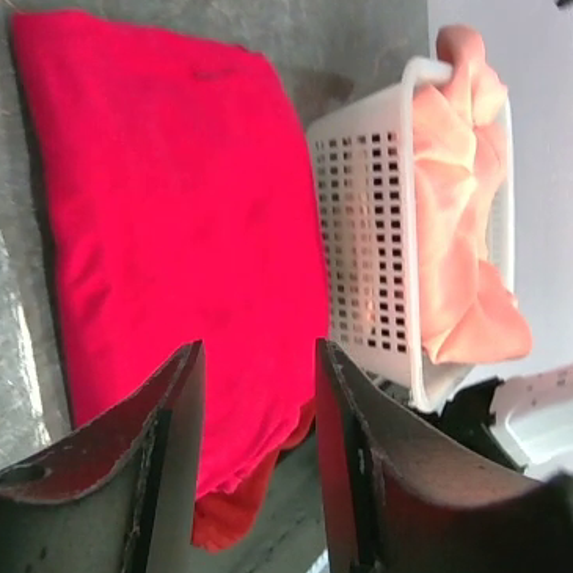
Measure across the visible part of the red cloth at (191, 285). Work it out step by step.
Physical size ≈ 31.5 cm
Endpoints: (150, 28), (233, 542)
Size in the image = √((233 − 150)² + (542 − 28)²) = 521 px
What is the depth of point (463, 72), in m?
0.494
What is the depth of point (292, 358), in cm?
43.3
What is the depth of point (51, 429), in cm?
30.4
